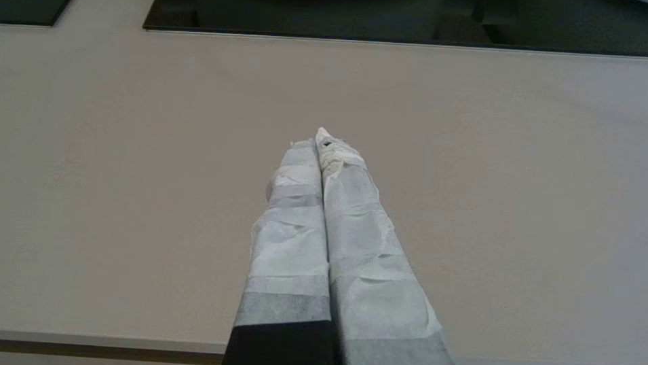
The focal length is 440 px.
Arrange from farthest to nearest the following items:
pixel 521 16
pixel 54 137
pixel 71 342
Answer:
pixel 521 16
pixel 54 137
pixel 71 342

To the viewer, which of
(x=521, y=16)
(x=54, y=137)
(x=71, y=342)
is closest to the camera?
(x=71, y=342)

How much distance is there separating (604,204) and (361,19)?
23.7cm

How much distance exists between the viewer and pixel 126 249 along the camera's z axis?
0.801ft

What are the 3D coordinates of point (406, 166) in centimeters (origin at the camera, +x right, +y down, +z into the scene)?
(5.4, -1.1, 29.8)

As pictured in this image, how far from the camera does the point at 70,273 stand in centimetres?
23.3

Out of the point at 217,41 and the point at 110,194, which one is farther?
the point at 217,41

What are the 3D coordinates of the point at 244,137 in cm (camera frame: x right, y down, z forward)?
(-5.6, -3.1, 30.2)

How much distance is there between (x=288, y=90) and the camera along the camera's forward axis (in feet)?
1.09

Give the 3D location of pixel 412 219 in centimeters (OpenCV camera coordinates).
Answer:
(5.4, 2.2, 27.4)

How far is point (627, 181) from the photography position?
30.5cm

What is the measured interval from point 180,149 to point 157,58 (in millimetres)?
104

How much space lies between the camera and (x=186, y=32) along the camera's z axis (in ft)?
1.20

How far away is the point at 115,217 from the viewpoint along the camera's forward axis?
25.6 centimetres

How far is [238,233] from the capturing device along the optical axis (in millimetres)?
257

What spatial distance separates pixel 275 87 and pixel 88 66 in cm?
15.4

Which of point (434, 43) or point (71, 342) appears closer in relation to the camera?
point (71, 342)

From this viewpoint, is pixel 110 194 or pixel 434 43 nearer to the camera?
pixel 110 194

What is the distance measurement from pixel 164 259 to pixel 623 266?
0.26 m

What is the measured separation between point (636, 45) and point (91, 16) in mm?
481

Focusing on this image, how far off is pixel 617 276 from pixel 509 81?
0.17 meters

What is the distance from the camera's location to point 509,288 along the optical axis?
252 millimetres

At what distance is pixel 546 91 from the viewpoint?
0.35m
